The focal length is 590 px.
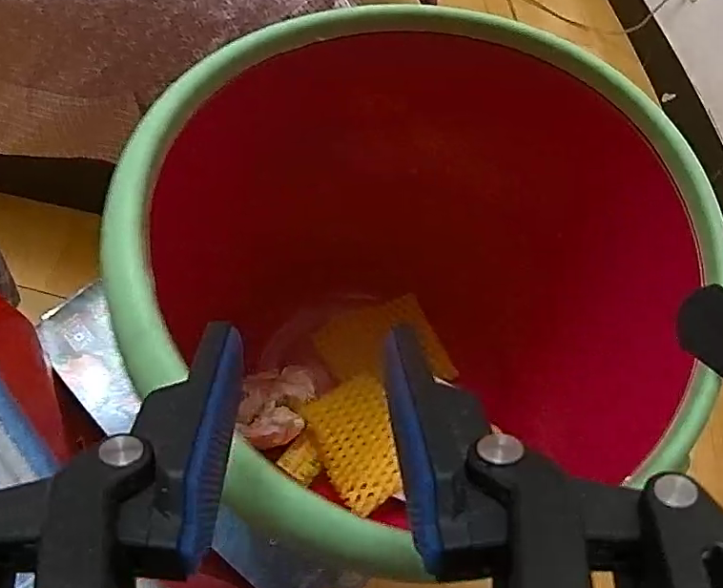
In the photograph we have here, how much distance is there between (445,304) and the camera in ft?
1.420

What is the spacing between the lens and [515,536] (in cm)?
6.8

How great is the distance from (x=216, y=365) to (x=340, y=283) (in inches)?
12.34

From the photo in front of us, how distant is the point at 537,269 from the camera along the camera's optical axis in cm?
34.5

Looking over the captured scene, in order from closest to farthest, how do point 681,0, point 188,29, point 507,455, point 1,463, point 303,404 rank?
point 507,455, point 1,463, point 303,404, point 188,29, point 681,0

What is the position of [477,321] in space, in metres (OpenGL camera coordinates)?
(0.082, -0.021, -0.414)

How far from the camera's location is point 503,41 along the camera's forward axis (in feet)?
0.860

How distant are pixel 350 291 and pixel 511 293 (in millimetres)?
119

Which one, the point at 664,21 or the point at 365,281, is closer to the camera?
the point at 365,281

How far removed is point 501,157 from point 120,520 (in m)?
0.286

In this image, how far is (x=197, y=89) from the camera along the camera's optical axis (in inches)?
8.29

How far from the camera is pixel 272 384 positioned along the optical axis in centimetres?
39.1

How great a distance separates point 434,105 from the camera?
0.297m

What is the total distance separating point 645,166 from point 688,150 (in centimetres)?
2.4

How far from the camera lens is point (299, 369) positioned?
0.407m

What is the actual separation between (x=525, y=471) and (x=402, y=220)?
0.306 metres

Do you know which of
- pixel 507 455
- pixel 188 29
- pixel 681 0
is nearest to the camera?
pixel 507 455

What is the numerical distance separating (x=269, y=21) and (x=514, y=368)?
387 millimetres

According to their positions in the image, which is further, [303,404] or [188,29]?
[188,29]

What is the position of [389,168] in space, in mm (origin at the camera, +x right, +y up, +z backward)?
(17, 72, -335)

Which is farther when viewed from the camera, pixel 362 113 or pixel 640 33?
pixel 640 33

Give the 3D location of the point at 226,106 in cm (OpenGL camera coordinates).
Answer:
(-5.6, 7.7, -23.1)

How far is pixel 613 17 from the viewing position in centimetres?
161.1
